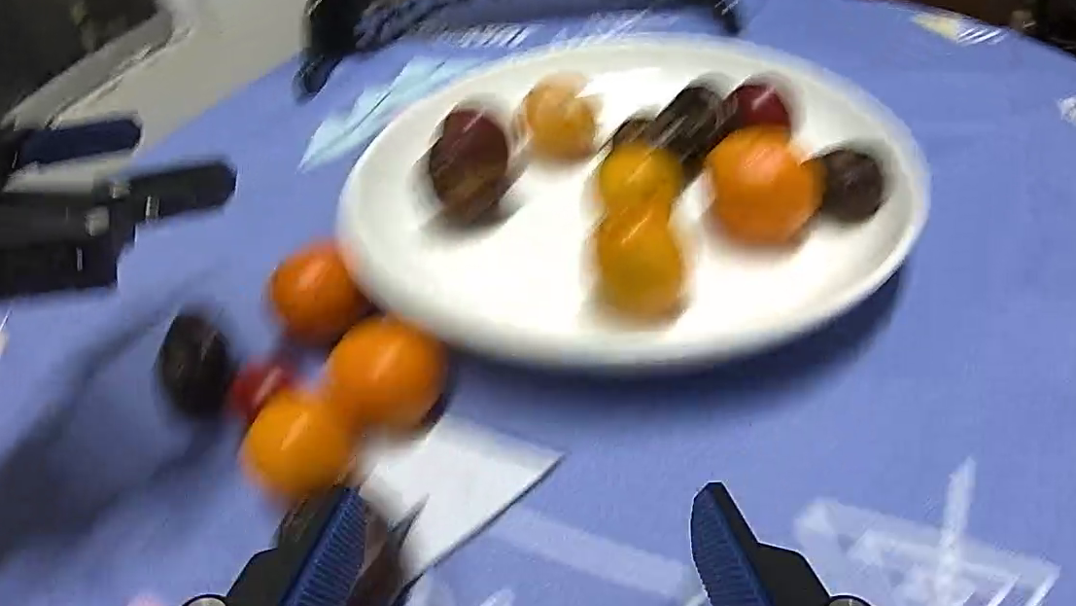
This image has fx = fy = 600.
- What gripper opening do I need for the orange at (x=383, y=369) in cm?
- The orange at (x=383, y=369) is approximately 3.9 centimeters in width.
- How far away does the orange at (x=383, y=369) sit from the point where this was shot in cm?
- The orange at (x=383, y=369) has a depth from the camera of 18.5 centimeters.
